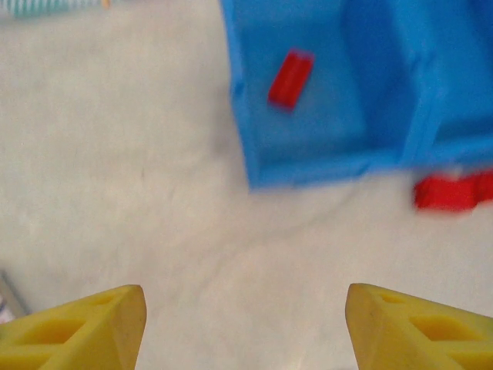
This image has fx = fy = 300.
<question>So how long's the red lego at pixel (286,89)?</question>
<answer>approx. 3 inches</answer>
